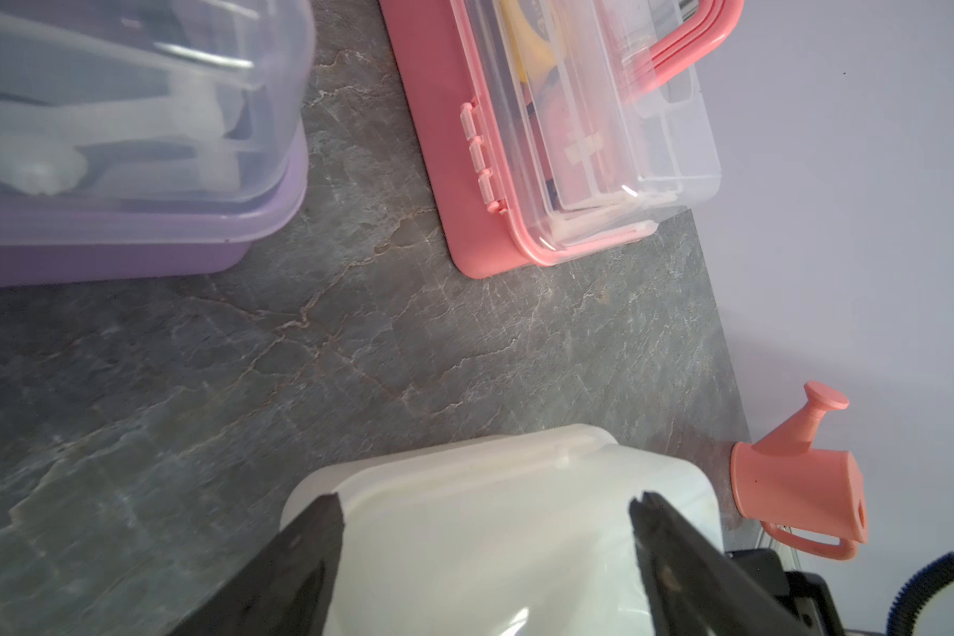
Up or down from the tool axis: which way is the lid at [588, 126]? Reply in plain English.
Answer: To aim directly at the lid at [588, 126], the end effector must shift, in its own frame, up.
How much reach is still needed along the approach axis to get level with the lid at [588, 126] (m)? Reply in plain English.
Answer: Along the gripper's pointing direction, the lid at [588, 126] lies ahead of the fingertips by 0.125m.
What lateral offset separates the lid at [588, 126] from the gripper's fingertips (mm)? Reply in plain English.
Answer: Taken left-right from the claw, the lid at [588, 126] is located 50mm to the right.
